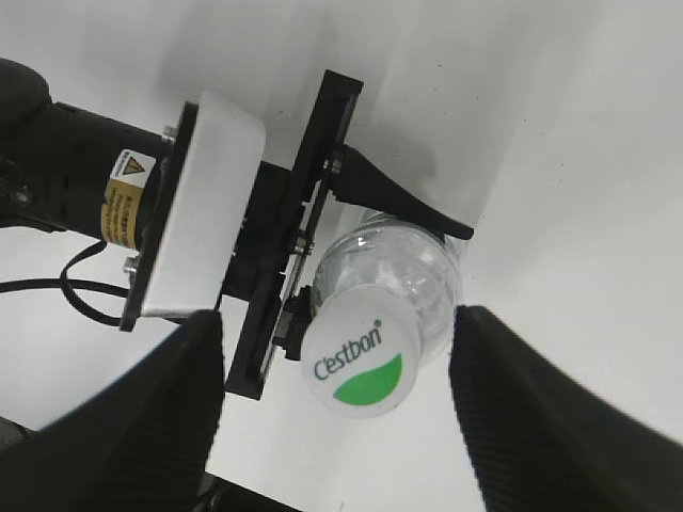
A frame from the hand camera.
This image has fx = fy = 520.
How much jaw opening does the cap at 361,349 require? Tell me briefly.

To grasp the cap at 361,349, the gripper must open about 3.2 centimetres.

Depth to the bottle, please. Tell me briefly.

Measured from the camera, the bottle is 14.5 centimetres away.

